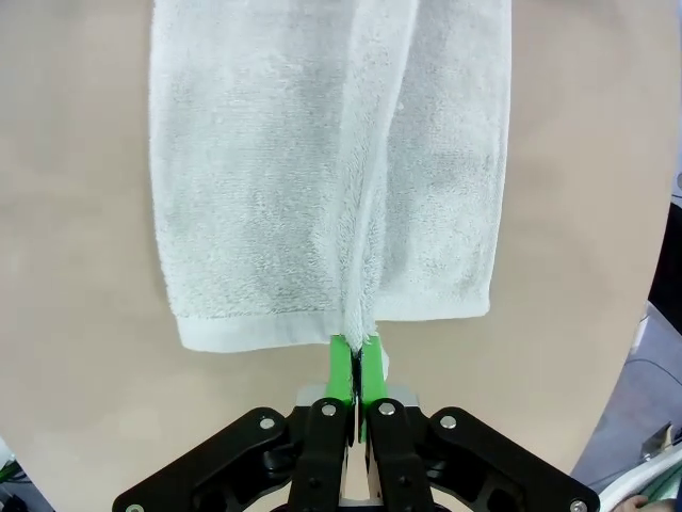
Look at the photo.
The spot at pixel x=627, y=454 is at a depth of 1928 millimeters.
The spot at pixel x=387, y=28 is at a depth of 161 millimeters.
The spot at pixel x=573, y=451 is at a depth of 312 millimeters.
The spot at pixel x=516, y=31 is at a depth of 166 millimeters.
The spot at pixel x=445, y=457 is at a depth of 93 millimeters.
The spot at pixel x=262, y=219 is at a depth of 192 millimeters.
